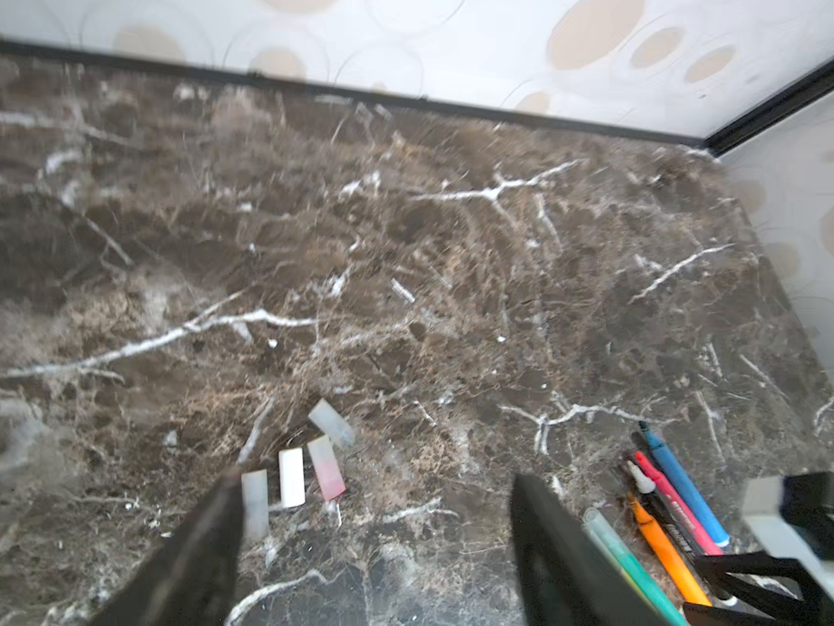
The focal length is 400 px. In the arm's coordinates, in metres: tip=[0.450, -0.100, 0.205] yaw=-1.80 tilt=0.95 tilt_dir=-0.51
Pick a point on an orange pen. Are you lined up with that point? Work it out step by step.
Orange pen: pixel (686, 580)
Where the gripper would land if lowered straight down: (273, 477)
Error right in the image: about 0.353 m
Error up in the image: about -0.078 m
Image right, in the arm's axes = (cos(yaw), sin(yaw)) = (cos(-1.80), sin(-1.80)) = (-0.227, -0.974)
Image up, in the arm's axes = (-sin(yaw), cos(yaw)) = (0.974, -0.227)
Move = error right * image right + error up * image up = 0.353 * (-0.227, -0.974) + (-0.078) * (0.974, -0.227) = (-0.156, -0.326) m
Target = tip + move = (0.450, -0.100) + (-0.156, -0.326) = (0.294, -0.426) m
Length of the move = sqrt((-0.156)^2 + (-0.326)^2) = 0.361 m
Lined up (within 0.02 m)? 0.361 >= 0.02, so no
